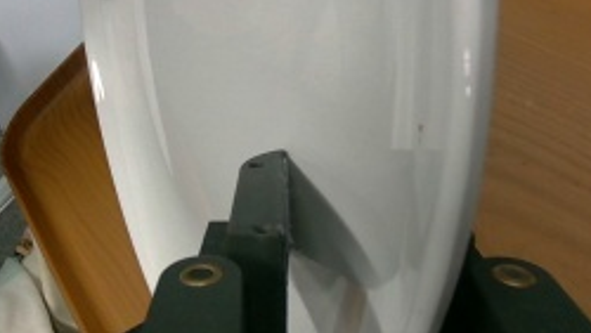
From where the picture was taken, point (334, 237) is about 9 centimeters away.
Taking depth into account, point (533, 223) and point (481, 239) are 2 centimeters apart.
The range from the camera to point (481, 239) is 18 centimeters.
The scene depth at point (336, 291) is 9 centimeters.
Seen from the camera, point (15, 119) lies at a depth of 31 centimeters.
Point (533, 223) has a depth from the camera of 18 centimeters.
Point (209, 171) has a depth from the camera of 15 centimeters.
Point (334, 237) lies at a distance from point (15, 119) of about 29 centimeters.
